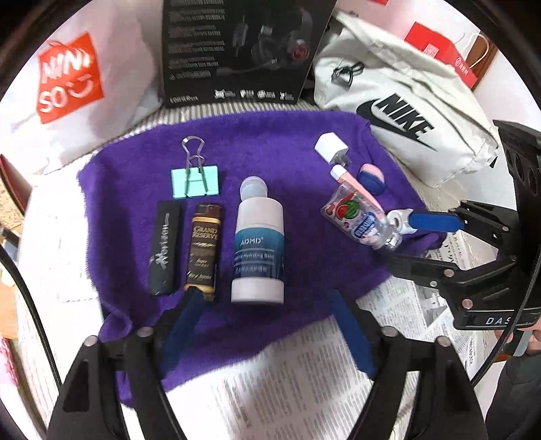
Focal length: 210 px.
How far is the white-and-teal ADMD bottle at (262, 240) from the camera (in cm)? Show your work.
True size: about 3.4 cm
Edge pixels: (234, 240), (284, 241)
Size in the image = sqrt((284 - 234)^2 + (241 - 240)^2) = 50 px
Distance from the camera = focal length * true size / size in the image = 210 * 3.4 / 50 = 14.3 cm
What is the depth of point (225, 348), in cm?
13.0
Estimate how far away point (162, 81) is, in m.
0.193
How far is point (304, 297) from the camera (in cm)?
16.0
